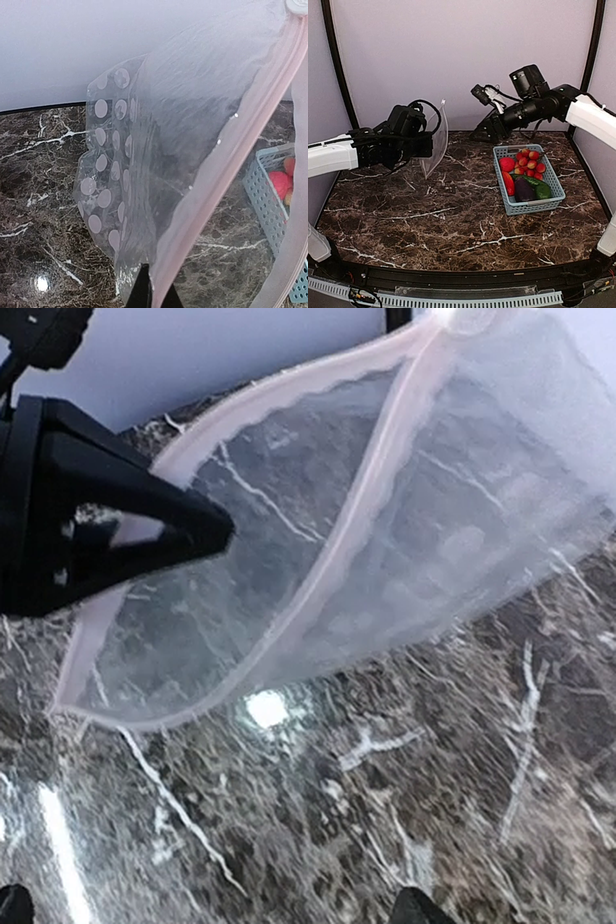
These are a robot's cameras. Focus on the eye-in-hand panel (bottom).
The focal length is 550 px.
estimated depth of the surface at (115, 583) (cm) ... 19
estimated depth of the surface at (162, 816) (cm) ... 39
estimated depth of the surface at (77, 557) (cm) ... 18
estimated depth of the surface at (133, 872) (cm) ... 36
